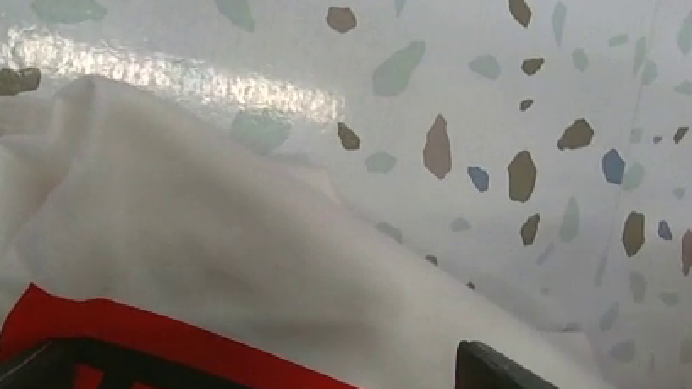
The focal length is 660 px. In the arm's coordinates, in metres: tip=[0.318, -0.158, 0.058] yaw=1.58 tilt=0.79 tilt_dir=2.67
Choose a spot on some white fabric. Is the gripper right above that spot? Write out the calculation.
White fabric: pixel (95, 191)
Spot straight below the gripper: (221, 326)
Gap right in the image ≈ -0.030 m
Gap up in the image ≈ 0.035 m
Image right, in the arm's axes = (cos(yaw), sin(yaw)) = (cos(1.58), sin(1.58)) = (-0.009, 1.000)
Image up, in the arm's axes = (-sin(yaw), cos(yaw)) = (-1.000, -0.009)
Move = gap right * image right + gap up * image up = -0.030 * (-0.009, 1.000) + 0.035 * (-1.000, -0.009) = (-0.035, -0.030) m
New position = tip + move = (0.318, -0.158) + (-0.035, -0.030) = (0.283, -0.188) m
Length of the move = sqrt((-0.035)^2 + (-0.030)^2) = 0.046 m
Lined up (within 0.02 m)? 0.046 >= 0.02, so no
